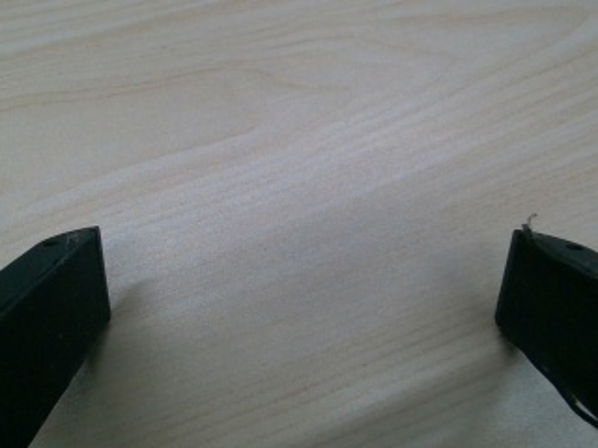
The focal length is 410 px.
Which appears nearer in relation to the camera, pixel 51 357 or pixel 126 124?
pixel 51 357

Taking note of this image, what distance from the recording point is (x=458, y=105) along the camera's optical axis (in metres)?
0.132

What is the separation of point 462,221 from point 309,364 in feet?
0.187

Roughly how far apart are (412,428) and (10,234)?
0.367ft

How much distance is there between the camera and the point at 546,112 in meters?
0.133

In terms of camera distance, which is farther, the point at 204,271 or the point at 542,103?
the point at 542,103

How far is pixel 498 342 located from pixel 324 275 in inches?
1.72

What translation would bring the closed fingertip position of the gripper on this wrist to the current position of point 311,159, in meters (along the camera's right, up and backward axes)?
(0.003, 0.026, -0.006)

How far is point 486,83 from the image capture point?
0.451ft

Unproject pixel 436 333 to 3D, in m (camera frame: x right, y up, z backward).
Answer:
(0.032, -0.026, -0.100)

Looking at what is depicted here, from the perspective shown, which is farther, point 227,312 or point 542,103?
point 542,103

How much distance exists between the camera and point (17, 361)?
57 mm

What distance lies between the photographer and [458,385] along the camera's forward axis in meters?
0.095

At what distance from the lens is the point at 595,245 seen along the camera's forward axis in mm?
113

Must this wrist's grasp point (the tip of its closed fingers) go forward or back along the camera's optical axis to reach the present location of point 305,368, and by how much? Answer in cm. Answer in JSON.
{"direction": "back", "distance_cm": 2.0}

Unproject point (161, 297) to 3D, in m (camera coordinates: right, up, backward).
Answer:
(-0.035, -0.018, -0.099)

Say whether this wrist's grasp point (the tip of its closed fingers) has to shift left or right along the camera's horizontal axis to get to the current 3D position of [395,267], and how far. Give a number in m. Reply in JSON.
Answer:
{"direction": "right", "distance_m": 0.024}

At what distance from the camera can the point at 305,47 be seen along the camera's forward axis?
14.0cm

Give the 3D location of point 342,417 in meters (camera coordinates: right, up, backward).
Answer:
(0.009, -0.043, -0.090)

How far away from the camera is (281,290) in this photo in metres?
0.102

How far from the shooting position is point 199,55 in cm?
13.6

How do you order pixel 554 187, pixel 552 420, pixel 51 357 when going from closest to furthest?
pixel 51 357 < pixel 552 420 < pixel 554 187

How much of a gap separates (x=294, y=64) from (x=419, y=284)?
82 millimetres

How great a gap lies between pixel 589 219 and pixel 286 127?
0.087 metres

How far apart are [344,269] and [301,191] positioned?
0.025 m

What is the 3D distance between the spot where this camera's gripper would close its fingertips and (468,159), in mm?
57

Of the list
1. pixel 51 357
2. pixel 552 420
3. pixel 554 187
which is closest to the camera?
pixel 51 357
